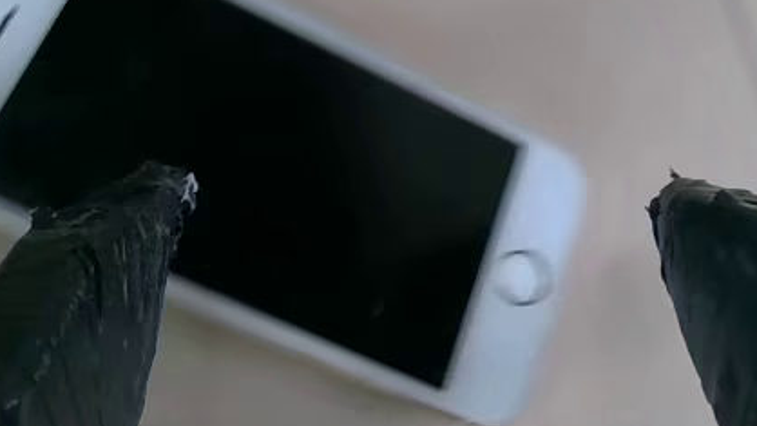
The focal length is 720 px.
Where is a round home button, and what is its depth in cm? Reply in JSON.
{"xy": [522, 276], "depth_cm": 13.5}
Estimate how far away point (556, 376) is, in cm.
13.4
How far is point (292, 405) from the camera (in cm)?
11.7
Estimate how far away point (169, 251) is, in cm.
9.5
